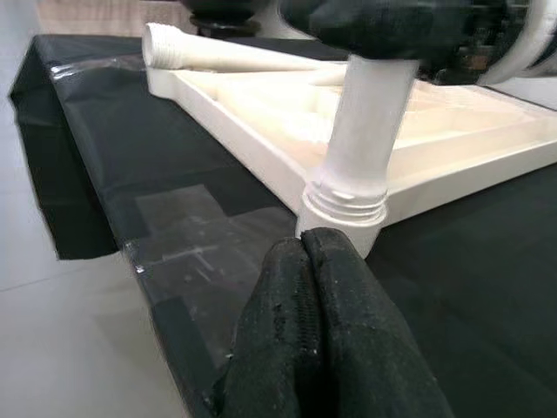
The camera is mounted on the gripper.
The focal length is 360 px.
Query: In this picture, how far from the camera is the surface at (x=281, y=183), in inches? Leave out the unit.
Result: 10.7
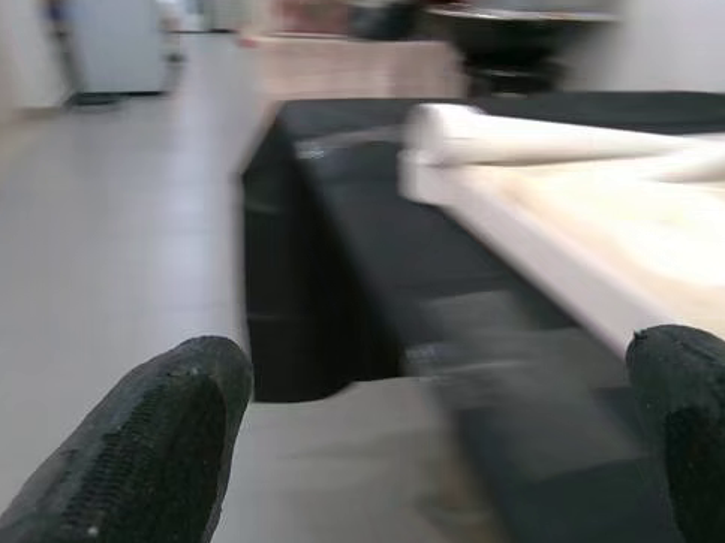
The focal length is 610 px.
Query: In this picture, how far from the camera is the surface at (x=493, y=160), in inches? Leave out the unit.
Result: 17.3
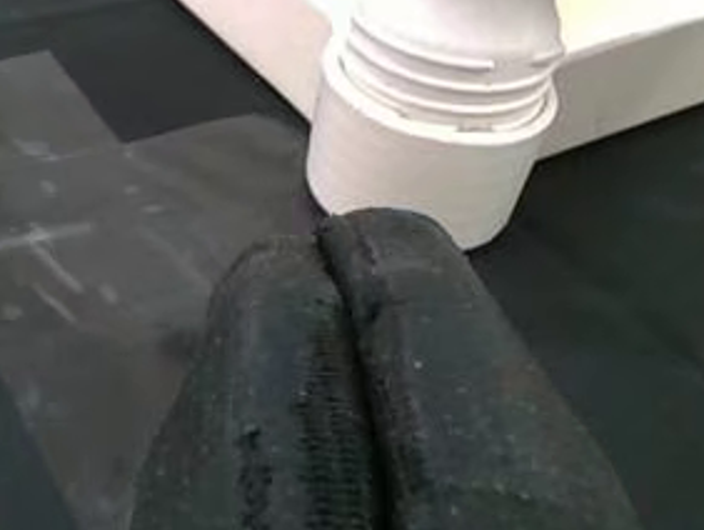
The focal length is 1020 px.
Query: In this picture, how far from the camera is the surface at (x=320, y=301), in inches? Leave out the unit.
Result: 3.1
